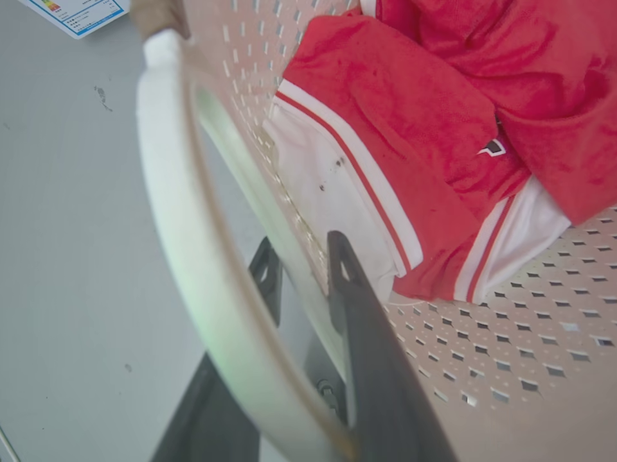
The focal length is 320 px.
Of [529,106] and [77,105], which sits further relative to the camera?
[77,105]

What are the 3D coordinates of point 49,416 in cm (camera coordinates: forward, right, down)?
(49.8, -41.6, 30.0)

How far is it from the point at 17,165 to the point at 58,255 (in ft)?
0.499

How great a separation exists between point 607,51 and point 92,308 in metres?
0.656

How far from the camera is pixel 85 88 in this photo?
45.6 centimetres

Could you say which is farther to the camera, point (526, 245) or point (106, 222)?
point (106, 222)

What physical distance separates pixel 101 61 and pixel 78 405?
53.5 cm

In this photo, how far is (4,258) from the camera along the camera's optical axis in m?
0.483

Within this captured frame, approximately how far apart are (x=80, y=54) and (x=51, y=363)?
18.89 inches

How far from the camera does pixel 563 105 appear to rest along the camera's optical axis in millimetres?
214

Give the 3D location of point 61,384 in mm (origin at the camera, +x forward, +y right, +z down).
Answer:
(494, -391, 245)

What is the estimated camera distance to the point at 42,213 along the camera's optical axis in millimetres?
473

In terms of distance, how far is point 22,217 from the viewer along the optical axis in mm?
476

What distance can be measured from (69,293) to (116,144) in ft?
0.783

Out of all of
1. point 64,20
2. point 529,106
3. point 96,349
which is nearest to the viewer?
point 529,106

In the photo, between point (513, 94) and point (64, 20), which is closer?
point (513, 94)

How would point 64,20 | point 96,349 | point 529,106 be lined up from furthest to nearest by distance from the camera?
1. point 96,349
2. point 64,20
3. point 529,106

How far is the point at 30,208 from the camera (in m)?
0.474

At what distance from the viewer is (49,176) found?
1.531 ft

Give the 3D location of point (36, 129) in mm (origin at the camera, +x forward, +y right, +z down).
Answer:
(463, -412, -154)

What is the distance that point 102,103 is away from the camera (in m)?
0.452

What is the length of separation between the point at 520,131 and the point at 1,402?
789 millimetres

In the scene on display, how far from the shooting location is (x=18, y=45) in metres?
0.449
